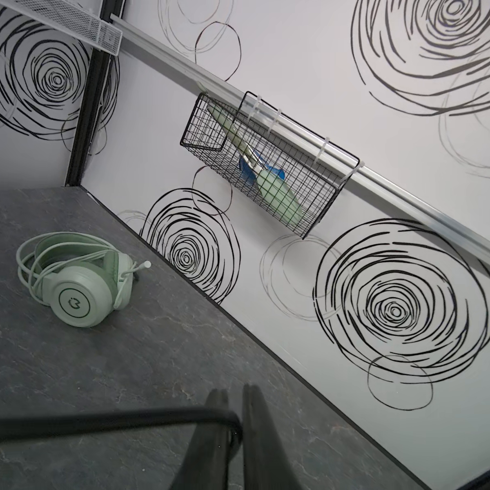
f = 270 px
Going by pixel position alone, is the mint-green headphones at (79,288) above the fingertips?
Yes.
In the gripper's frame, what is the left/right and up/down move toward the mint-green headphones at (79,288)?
Go 23 centimetres left and 16 centimetres down.
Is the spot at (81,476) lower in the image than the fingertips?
Yes.
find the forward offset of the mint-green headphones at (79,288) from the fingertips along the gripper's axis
I'd say 29 centimetres.
